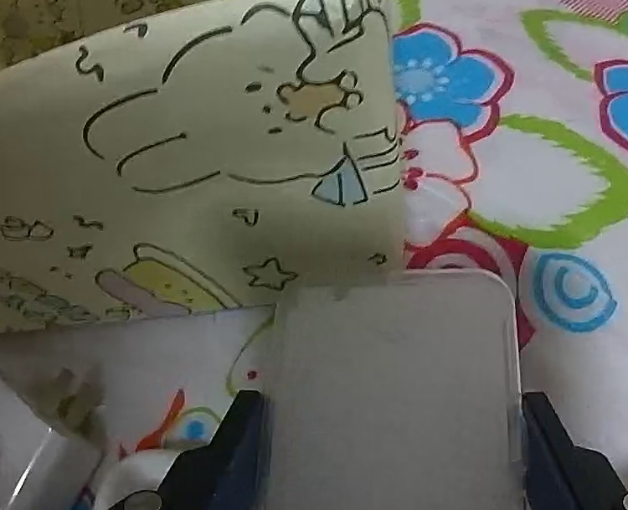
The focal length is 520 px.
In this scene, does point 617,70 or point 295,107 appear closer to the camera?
point 295,107

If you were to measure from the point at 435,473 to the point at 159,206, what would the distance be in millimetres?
81

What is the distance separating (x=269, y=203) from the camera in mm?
110

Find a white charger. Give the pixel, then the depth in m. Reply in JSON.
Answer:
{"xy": [33, 428], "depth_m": 0.123}

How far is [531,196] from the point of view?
16.0 cm

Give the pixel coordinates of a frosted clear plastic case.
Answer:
[394,453]

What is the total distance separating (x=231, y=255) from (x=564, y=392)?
9.5 cm

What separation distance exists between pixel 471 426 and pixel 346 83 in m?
0.07

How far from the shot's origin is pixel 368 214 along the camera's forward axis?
0.12 meters

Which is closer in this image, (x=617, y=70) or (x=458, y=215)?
(x=458, y=215)

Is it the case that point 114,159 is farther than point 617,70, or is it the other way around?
point 617,70

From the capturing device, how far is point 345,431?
0.10m

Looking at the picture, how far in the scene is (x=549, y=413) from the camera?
9.3 centimetres

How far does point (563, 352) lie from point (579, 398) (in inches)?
0.56

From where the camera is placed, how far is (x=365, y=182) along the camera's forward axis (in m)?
0.11

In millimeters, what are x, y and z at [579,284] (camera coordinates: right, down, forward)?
(79, 8, 139)

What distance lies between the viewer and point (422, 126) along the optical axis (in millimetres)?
185

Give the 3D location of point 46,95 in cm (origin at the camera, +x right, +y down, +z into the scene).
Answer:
(-4.8, -2.8, 8.0)

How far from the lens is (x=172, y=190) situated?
10.4cm
